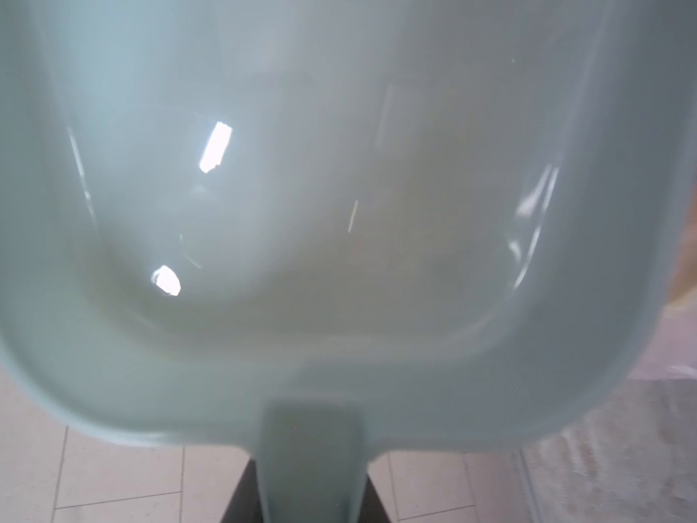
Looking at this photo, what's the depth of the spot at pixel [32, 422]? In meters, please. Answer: Looks like 0.294 m.
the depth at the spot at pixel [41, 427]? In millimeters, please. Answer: That's 297 mm.
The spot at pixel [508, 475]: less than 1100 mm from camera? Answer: Yes.
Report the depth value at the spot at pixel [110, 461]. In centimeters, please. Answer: Estimated at 31.0 cm.
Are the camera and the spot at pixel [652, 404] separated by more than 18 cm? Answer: Yes.
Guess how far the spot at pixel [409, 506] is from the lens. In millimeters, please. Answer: Roughly 431 mm.
